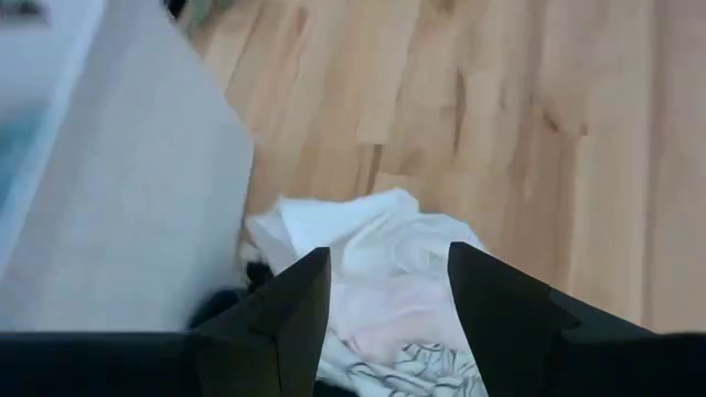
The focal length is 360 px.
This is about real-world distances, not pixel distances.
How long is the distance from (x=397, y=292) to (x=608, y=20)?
1.081 ft

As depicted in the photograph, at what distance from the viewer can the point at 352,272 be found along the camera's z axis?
29.1 centimetres

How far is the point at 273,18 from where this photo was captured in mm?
463

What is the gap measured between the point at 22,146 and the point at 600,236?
53.0 cm

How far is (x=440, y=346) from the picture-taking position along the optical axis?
25.3 centimetres

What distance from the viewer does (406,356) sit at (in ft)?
0.824

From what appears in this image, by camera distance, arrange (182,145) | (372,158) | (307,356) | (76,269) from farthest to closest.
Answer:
(372,158) → (182,145) → (76,269) → (307,356)

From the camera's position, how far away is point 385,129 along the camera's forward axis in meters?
0.365

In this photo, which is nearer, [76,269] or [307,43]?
[76,269]

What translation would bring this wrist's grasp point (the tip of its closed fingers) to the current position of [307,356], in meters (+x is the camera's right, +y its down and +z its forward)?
(-0.022, 0.018, -0.023)

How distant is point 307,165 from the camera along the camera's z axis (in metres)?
0.376

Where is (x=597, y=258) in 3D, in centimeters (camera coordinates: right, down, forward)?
(19.0, 4.4, 27.8)

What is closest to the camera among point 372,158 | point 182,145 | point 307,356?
point 307,356

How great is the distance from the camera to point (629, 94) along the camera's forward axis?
1.025 feet

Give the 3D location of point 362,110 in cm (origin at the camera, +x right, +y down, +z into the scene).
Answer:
(0.7, -9.7, 38.0)

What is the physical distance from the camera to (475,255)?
0.313 ft

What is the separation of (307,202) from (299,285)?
24.0 cm

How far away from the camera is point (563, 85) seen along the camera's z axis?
0.331m

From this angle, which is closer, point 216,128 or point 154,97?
point 154,97

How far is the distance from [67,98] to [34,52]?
0.208 metres

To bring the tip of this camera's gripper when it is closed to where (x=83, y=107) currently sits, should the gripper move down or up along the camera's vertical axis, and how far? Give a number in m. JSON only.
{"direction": "up", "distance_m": 0.069}

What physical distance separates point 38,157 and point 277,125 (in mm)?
252

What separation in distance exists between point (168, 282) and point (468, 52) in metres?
0.353

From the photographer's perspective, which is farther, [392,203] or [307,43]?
[307,43]

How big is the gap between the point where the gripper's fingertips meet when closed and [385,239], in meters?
0.195

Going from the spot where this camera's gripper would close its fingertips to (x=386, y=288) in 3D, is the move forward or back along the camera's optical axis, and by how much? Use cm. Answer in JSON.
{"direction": "forward", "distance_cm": 16.3}

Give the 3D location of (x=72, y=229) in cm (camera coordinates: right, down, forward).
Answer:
(-15.3, 1.5, 19.1)
